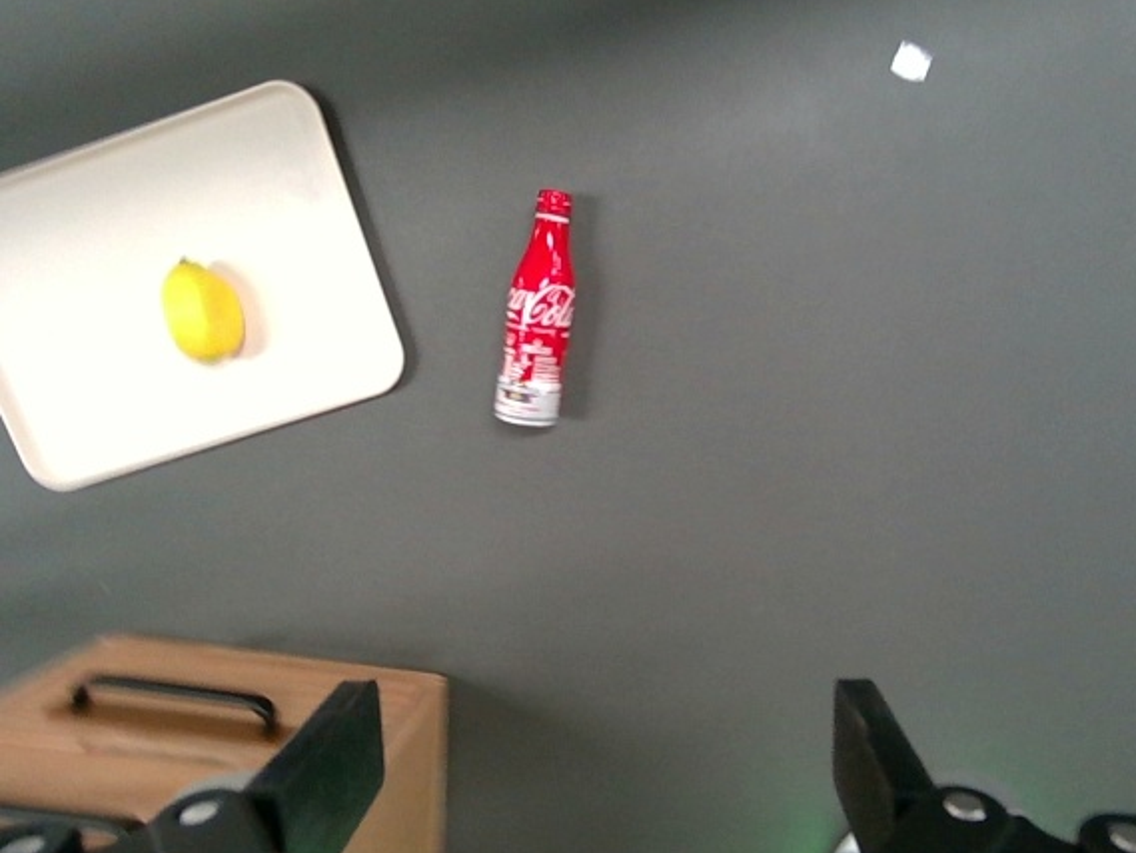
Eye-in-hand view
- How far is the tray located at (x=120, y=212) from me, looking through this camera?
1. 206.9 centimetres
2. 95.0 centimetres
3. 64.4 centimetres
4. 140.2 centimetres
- 3
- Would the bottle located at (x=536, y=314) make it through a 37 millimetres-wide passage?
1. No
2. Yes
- 1
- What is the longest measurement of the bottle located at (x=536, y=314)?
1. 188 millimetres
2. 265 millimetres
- 1
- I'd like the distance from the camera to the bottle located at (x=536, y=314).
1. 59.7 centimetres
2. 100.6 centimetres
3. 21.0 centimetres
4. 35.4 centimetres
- 1
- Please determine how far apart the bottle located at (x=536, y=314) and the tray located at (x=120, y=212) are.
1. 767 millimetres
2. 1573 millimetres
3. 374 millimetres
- 3
